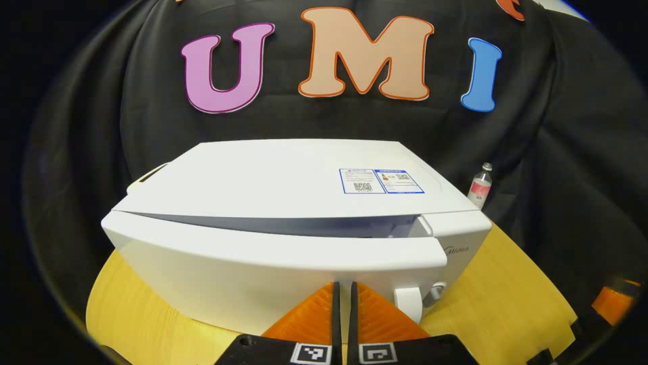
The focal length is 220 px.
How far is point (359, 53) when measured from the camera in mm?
469

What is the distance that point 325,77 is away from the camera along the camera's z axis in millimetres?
513

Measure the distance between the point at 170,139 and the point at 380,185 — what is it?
0.75m

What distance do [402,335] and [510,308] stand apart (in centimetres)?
41.9

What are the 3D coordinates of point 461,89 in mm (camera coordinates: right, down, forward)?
(397, -323, 493)

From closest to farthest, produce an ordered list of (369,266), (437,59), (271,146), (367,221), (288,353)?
(288,353) → (369,266) → (367,221) → (271,146) → (437,59)

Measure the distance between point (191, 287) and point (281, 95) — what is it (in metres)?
0.55

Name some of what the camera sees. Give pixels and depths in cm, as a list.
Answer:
- handle (411,301): 12.8 cm

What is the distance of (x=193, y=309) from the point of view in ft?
0.66

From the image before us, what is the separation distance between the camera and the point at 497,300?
0.26 metres

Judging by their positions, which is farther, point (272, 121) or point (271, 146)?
point (272, 121)

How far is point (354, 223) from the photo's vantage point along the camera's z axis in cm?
17.5

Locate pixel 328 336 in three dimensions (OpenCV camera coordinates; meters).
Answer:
(0.000, 0.079, 0.075)

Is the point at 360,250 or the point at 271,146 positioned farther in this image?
the point at 271,146

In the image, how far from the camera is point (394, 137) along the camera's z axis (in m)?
0.58

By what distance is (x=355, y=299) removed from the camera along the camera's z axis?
11.0 cm

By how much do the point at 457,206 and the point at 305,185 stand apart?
0.506 ft

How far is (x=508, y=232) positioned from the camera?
2.268 ft
